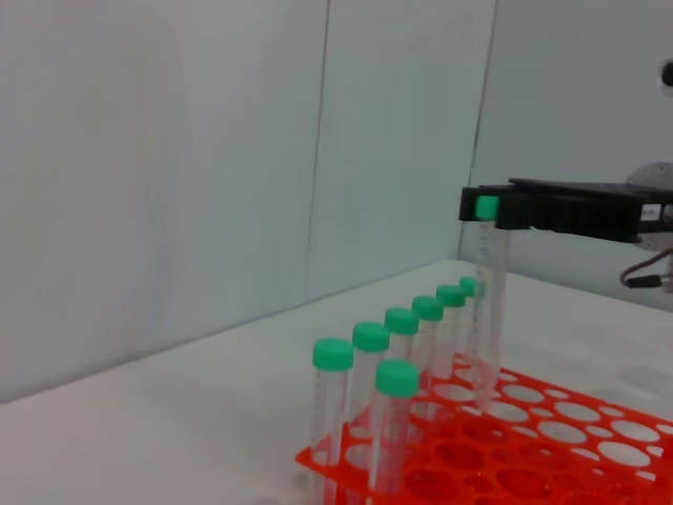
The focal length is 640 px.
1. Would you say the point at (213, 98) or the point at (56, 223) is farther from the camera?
the point at (213, 98)
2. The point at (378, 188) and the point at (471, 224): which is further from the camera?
the point at (471, 224)
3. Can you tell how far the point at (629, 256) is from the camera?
34.5 in
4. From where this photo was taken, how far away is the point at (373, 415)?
12.7 in
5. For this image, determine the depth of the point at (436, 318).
16.3 in
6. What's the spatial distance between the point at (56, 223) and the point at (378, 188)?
16.7 in
